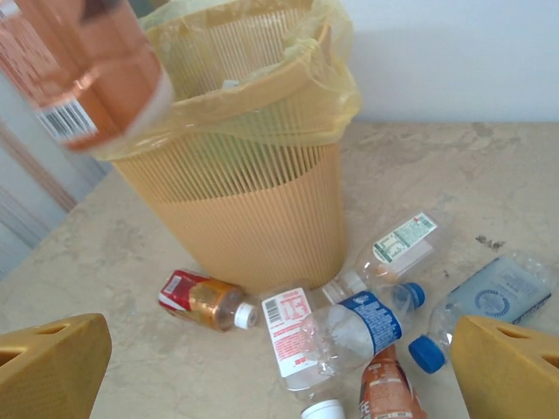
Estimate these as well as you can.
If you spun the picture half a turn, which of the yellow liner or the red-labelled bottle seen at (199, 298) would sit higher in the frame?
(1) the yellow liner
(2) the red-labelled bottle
(2)
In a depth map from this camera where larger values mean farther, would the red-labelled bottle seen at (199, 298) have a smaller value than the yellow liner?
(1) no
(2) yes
(1)
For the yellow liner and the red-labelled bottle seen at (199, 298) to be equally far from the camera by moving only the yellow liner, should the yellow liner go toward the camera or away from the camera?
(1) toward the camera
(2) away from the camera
(2)
